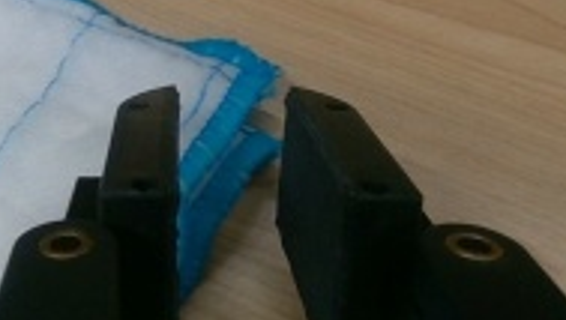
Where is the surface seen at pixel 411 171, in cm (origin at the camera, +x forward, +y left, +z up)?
(14.7, -2.7, -0.2)

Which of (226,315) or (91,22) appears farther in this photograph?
(91,22)

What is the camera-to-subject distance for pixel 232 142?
12.6 centimetres

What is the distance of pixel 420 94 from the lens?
155mm

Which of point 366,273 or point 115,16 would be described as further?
point 115,16

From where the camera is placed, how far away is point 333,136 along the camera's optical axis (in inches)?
3.50

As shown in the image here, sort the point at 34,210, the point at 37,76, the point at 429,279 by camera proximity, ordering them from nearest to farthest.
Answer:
the point at 429,279 < the point at 34,210 < the point at 37,76

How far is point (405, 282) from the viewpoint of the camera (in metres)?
0.08

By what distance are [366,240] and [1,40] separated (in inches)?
4.56

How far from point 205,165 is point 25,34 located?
2.61 inches

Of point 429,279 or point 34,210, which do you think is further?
point 34,210

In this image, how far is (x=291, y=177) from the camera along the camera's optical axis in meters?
0.10

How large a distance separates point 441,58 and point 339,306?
0.310ft

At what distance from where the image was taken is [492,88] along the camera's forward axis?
0.514ft

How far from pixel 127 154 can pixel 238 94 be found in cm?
5.2

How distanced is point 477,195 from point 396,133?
0.02 metres

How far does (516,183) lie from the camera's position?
14.7 centimetres

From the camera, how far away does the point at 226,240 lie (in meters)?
0.13

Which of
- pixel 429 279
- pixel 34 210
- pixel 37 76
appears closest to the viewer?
pixel 429 279

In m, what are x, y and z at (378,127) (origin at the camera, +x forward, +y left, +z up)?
(0.151, -0.021, 0.008)

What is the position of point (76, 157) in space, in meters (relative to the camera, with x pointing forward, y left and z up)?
(0.133, 0.044, 0.000)

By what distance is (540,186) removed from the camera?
147mm

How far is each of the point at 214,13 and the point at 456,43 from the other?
0.192ft
